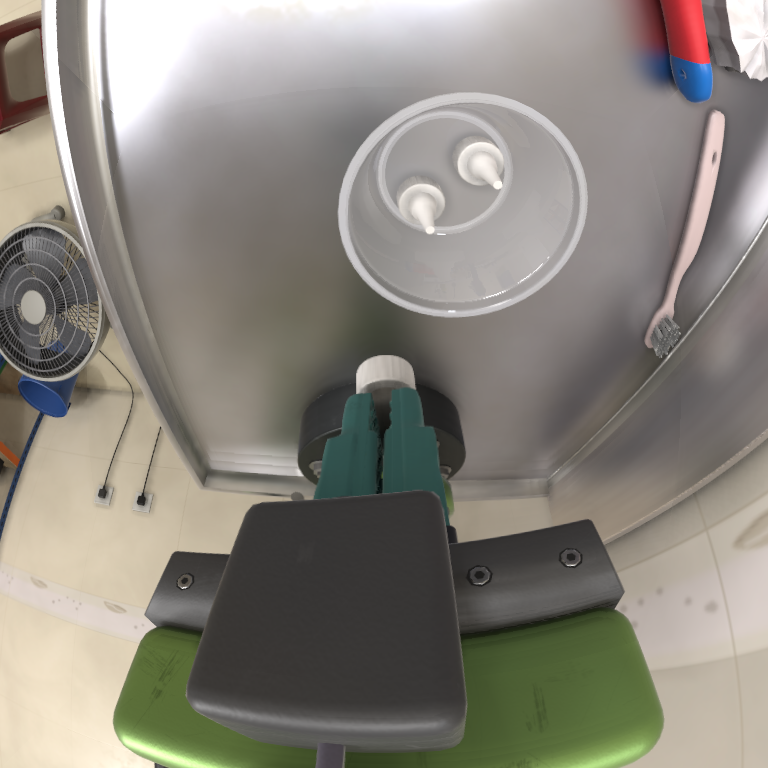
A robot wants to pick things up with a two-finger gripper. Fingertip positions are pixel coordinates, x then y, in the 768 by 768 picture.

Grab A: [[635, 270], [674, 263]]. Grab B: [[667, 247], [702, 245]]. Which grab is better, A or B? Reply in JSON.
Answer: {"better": "B", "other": "finger_hits_object"}

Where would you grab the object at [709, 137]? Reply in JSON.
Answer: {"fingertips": [[668, 247], [701, 246]]}

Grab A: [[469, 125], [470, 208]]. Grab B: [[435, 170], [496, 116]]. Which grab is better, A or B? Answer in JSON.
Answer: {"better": "A", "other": "slips"}

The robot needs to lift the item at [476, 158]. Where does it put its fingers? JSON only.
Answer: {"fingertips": [[447, 188], [511, 141]]}

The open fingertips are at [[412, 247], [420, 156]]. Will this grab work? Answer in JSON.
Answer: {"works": true}

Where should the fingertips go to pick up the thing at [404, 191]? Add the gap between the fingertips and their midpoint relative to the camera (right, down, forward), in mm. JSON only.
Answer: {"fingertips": [[386, 213], [458, 194]], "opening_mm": 41, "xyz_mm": [21, -99, 191]}

